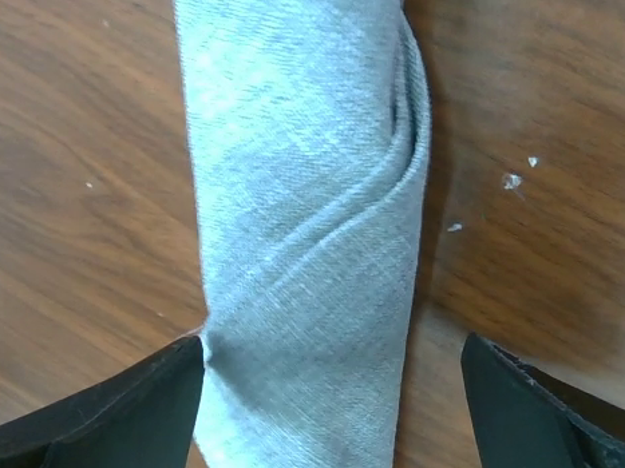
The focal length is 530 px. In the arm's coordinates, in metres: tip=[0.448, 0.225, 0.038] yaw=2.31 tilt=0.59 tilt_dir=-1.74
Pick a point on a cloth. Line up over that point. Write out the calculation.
Cloth: pixel (305, 82)
Going straight down, the gripper lands at: (331, 347)
Gap right in the picture ~ -0.003 m
Gap up in the picture ~ 0.071 m
Picture right, in the arm's axes = (cos(yaw), sin(yaw)) = (cos(2.31), sin(2.31)) = (-0.674, 0.739)
Picture up, in the arm's axes = (-sin(yaw), cos(yaw)) = (-0.739, -0.674)
Move = gap right * picture right + gap up * picture up = -0.003 * (-0.674, 0.739) + 0.071 * (-0.739, -0.674) = (-0.050, -0.050) m
Target = tip + move = (0.448, 0.225) + (-0.050, -0.050) = (0.398, 0.175) m
Distance to move = sqrt((-0.050)**2 + (-0.050)**2) = 0.071 m
Lined up already (within 0.02 m)? 0.071 >= 0.02, so no
